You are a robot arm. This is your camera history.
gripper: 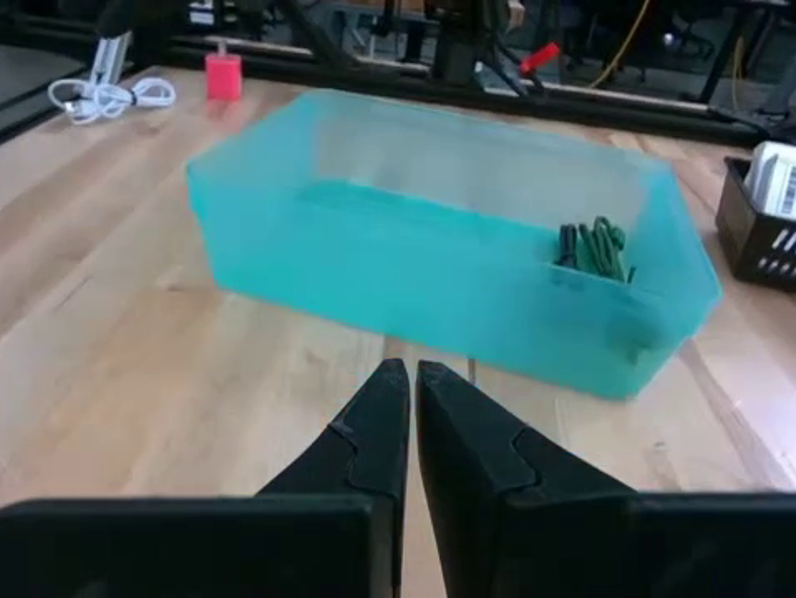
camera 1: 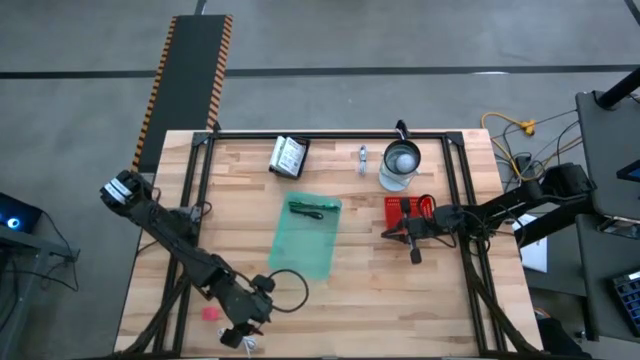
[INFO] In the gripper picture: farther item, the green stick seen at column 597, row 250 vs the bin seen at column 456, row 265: The green stick.
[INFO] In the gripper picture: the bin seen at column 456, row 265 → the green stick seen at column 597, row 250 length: 6.0 in.
